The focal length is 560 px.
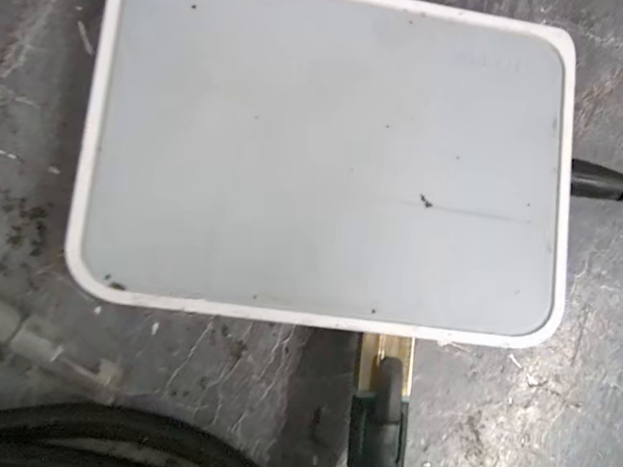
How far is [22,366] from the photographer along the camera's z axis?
0.419 ft

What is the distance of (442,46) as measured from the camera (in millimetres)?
127

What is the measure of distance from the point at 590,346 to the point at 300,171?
0.094 metres

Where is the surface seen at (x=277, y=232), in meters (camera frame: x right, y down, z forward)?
(-0.007, 0.000, 0.118)

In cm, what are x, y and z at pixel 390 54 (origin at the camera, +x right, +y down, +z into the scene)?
(1.8, -3.8, 12.5)

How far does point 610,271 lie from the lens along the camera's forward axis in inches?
6.02

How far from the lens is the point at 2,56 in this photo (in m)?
0.135

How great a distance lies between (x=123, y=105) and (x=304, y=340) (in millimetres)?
64

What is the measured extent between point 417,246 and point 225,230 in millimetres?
41

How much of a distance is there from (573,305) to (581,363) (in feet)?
0.049

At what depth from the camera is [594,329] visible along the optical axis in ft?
0.492

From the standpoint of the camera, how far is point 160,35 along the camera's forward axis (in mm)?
120

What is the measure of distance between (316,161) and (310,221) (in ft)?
0.040

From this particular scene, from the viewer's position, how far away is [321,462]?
13.5 cm

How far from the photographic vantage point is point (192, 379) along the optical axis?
0.435 ft

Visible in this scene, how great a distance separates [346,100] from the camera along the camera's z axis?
12.3cm

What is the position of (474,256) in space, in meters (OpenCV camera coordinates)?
(0.037, 0.005, 0.123)

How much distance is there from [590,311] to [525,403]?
31 millimetres
